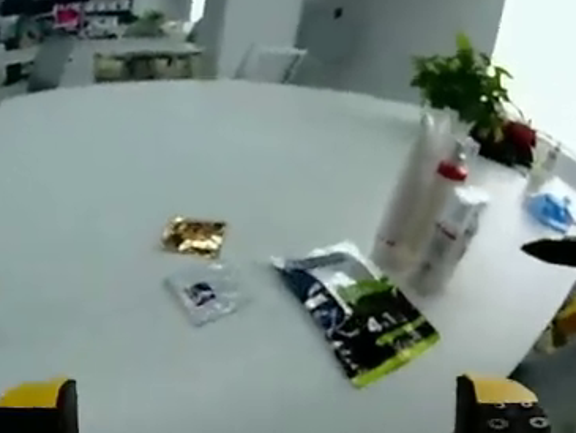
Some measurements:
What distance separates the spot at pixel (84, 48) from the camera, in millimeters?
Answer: 1791 mm
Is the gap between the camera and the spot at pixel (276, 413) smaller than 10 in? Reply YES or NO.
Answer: YES
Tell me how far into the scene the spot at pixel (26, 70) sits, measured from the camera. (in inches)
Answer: 78.3 in
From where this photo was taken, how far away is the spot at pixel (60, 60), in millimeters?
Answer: 1414 mm
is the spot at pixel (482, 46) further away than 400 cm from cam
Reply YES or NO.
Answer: NO
